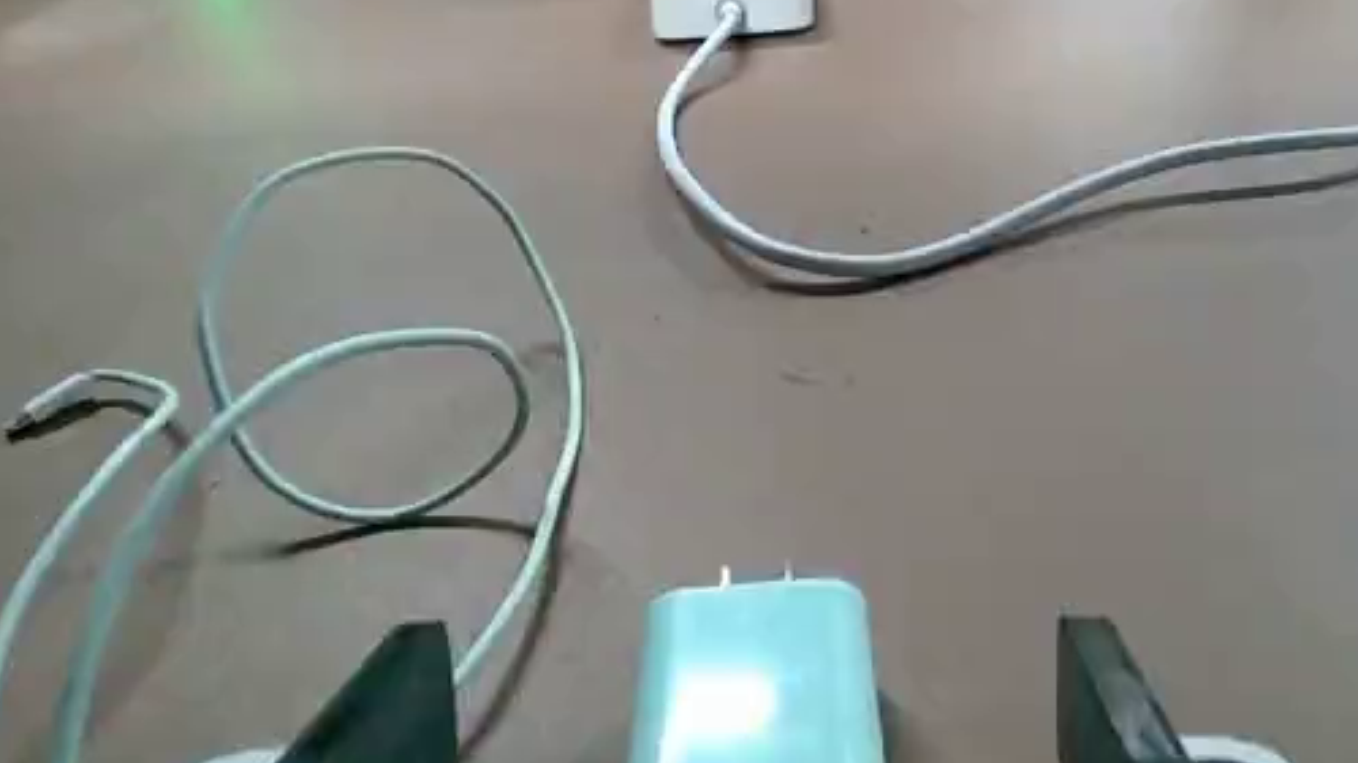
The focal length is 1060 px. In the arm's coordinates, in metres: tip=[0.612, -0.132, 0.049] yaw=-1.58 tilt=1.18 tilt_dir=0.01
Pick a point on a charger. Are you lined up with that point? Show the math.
Charger: pixel (761, 734)
Spot straight below the gripper: (776, 727)
Gap right in the picture: about -0.002 m
Gap up in the picture: about -0.001 m
Picture right, in the arm's axes = (cos(yaw), sin(yaw)) = (cos(-1.58), sin(-1.58)) = (-0.009, -1.000)
Picture up, in the arm's axes = (-sin(yaw), cos(yaw)) = (1.000, -0.009)
Move = gap right * picture right + gap up * picture up = -0.002 * (-0.009, -1.000) + (-0.001) * (1.000, -0.009) = (-0.001, 0.002) m
Goal = tip + move = (0.612, -0.132) + (-0.001, 0.002) = (0.611, -0.130) m
Distance to move = sqrt((-0.001)^2 + 0.002^2) = 0.002 m
Lined up (within 0.02 m)? 0.002 < 0.02, so yes
